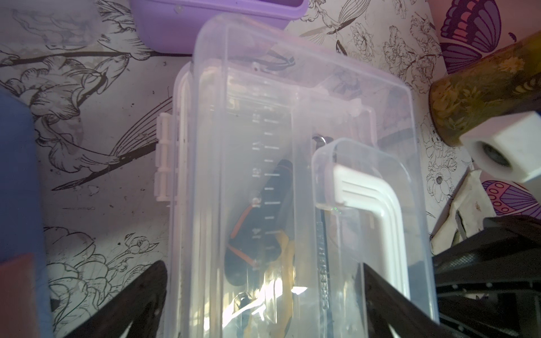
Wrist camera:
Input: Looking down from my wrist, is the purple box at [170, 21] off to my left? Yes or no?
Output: yes
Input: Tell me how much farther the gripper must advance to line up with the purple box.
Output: The purple box: 12.0 centimetres.
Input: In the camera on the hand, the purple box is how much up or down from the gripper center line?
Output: Around 11.6 centimetres up, I think.
